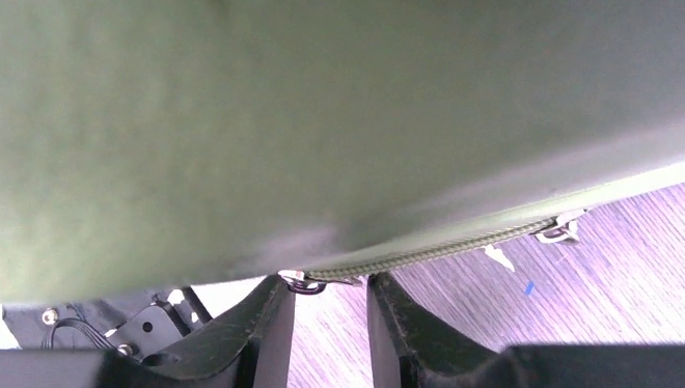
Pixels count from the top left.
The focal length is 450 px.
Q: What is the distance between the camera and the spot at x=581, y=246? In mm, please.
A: 237 mm
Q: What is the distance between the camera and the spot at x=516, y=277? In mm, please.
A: 240 mm
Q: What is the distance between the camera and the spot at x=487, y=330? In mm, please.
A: 240 mm
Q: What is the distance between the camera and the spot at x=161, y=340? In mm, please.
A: 252 mm
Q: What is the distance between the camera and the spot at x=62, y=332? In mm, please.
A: 259 mm
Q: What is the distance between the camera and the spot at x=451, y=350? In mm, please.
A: 75 mm
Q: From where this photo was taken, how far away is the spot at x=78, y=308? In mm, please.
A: 265 mm
